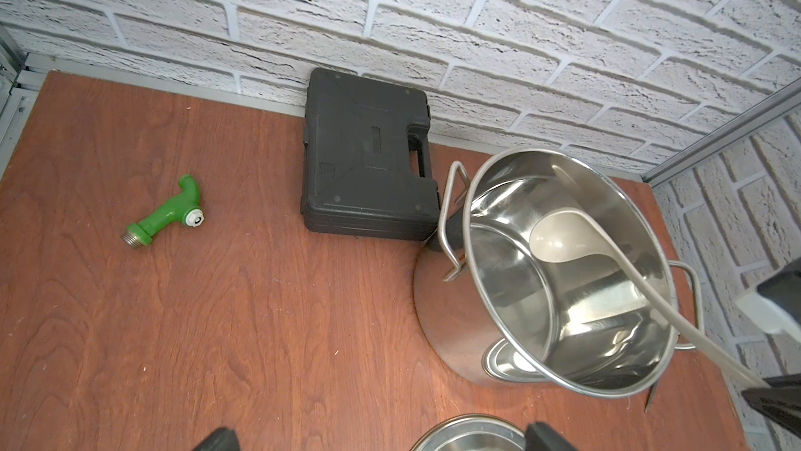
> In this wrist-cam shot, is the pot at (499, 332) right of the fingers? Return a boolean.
true
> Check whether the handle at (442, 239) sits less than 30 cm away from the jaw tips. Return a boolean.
true
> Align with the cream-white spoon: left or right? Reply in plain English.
Hmm, right.
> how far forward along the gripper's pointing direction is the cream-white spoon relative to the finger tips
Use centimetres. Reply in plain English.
Around 32.1 cm forward.
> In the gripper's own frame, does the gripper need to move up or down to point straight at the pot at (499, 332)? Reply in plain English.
Move down.
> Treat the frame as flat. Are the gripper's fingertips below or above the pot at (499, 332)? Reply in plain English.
The gripper's fingertips appear below the pot at (499, 332) in the frame.
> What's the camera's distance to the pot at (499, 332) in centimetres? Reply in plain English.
About 27.3 cm from the camera.
